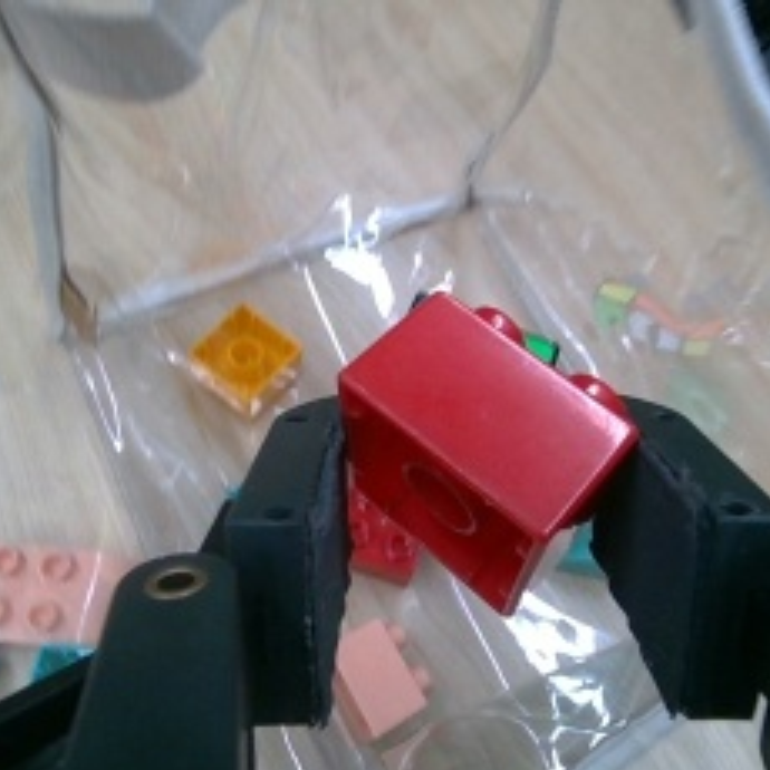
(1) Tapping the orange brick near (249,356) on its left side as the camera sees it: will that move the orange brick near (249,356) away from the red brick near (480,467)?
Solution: No
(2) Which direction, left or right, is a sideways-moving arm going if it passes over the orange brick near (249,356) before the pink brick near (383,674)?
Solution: Right
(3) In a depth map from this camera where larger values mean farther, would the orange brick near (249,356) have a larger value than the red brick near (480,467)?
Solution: Yes
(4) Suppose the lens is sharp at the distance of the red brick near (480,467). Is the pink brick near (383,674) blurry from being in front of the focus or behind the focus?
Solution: Behind the focus
